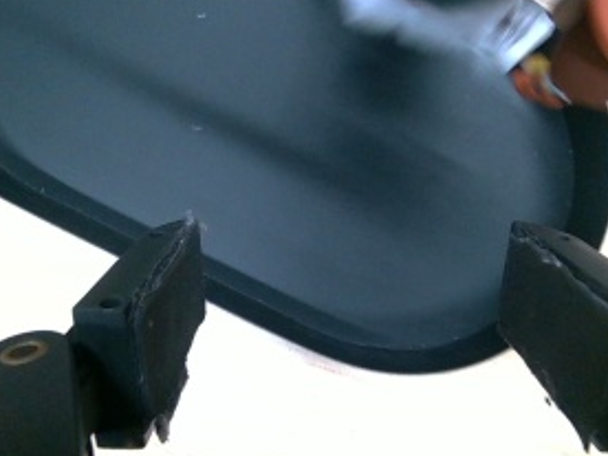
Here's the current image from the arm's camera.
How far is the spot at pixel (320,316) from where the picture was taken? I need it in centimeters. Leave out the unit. 21
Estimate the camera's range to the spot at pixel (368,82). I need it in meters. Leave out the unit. 0.21
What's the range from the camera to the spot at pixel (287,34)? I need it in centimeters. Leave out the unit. 21
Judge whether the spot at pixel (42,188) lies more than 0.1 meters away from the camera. yes
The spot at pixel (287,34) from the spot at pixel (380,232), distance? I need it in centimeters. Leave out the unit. 9
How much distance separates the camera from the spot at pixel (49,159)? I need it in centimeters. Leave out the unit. 21
